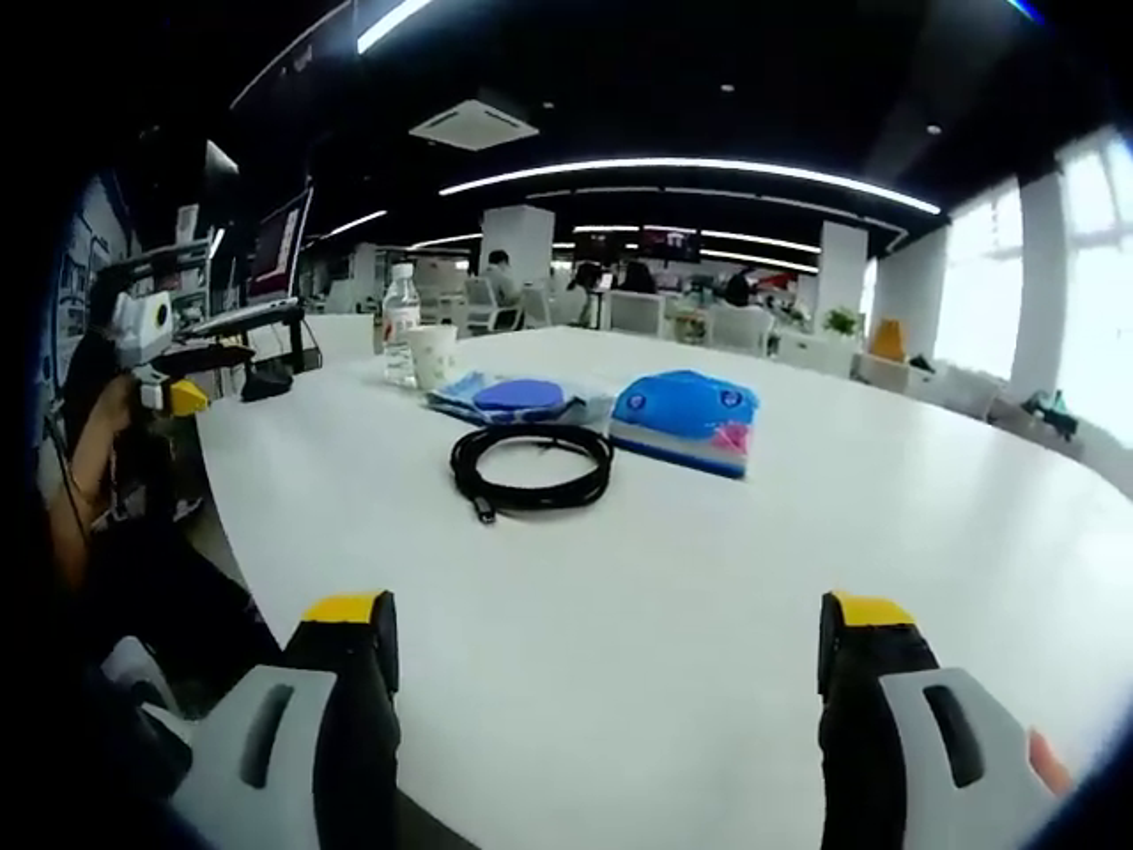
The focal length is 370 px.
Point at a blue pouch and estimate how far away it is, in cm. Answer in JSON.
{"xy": [678, 417], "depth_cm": 33.3}
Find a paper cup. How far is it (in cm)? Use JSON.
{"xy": [431, 340], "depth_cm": 45.9}
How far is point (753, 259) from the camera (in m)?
4.897
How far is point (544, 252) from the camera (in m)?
5.135
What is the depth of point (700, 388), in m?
0.337
